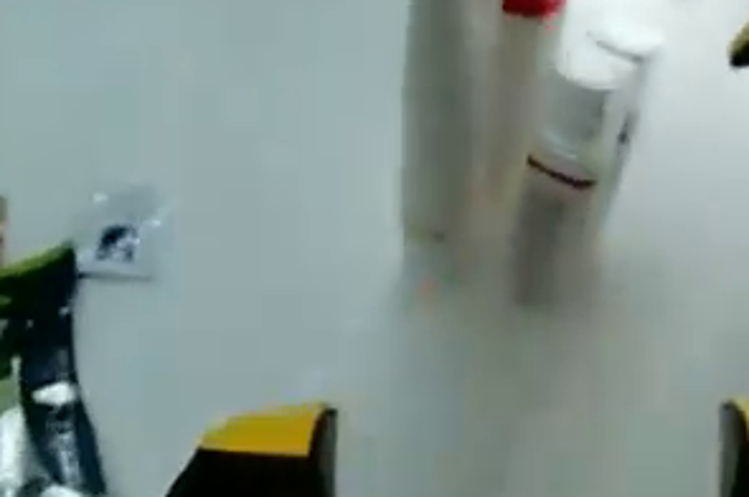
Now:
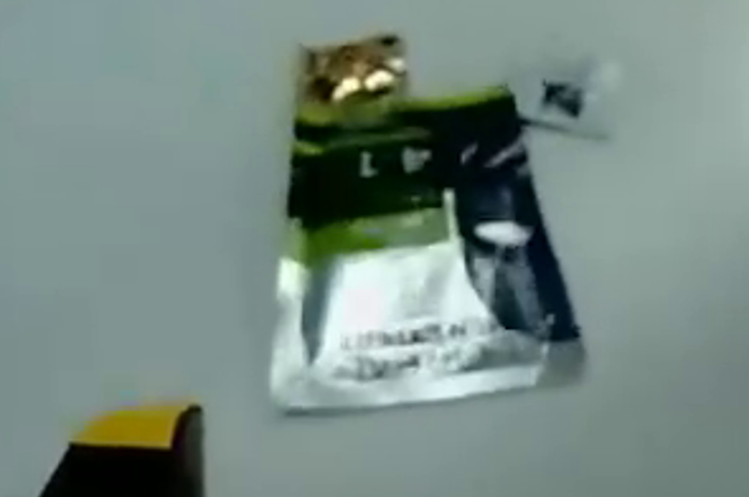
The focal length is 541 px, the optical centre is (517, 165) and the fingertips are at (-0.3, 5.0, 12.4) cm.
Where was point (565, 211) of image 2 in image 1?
[109, 364]
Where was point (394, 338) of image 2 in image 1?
out of view
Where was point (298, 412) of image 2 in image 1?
out of view
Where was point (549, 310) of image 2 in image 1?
[83, 466]
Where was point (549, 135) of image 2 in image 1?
[102, 286]
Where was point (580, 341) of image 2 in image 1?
[107, 492]
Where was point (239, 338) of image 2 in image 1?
out of view
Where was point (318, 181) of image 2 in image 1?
out of view
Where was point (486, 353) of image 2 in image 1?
out of view
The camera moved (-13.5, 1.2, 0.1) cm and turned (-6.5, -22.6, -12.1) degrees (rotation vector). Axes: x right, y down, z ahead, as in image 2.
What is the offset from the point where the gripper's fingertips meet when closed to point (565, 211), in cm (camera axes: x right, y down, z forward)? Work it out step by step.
In image 1: (109, 364)
Lens distortion: too large to triangulate
Estimated depth ≈ 24.2 cm
Right of the camera = (x − centre x) × depth ÷ focal length = (565 − 517) × 24.2 ÷ 541 = 2.1 cm
Down from the camera = (y − centre y) × depth ÷ focal length = (211 − 165) × 24.2 ÷ 541 = 2.1 cm
From the fingertips = (right, down, depth) − fingertips = (2.1, 2.1, 24.2) − (-0.3, 5.0, 12.4) = (2.4, -2.9, 11.8) cm
Is that point where the fingertips would close? no
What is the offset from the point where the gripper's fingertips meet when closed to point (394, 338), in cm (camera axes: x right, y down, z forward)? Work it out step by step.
In image 1: out of view, so can't triangulate
Estimated depth ≈ 19.5 cm
Right of the camera ≈ -4.7 cm
Down from the camera ≈ 6.6 cm
From the fingertips = (right, down, depth) − fingertips = (-4.7, 6.6, 19.5) − (-0.3, 5.0, 12.4) = (-4.4, 1.6, 7.1) cm
Is that point where the fingertips would close? no
